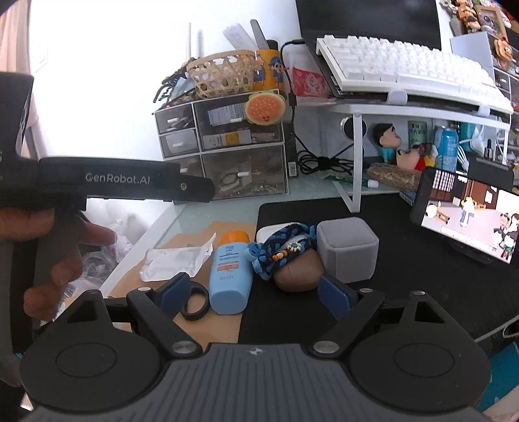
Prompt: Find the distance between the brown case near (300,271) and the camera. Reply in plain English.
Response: Roughly 7.7 inches.

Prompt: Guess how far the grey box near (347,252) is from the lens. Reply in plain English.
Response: 7.3 inches.

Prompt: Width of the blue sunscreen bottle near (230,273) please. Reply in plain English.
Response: It measures about 1.6 inches.

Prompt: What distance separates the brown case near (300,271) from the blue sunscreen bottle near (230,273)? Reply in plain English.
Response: I get 2.4 inches.

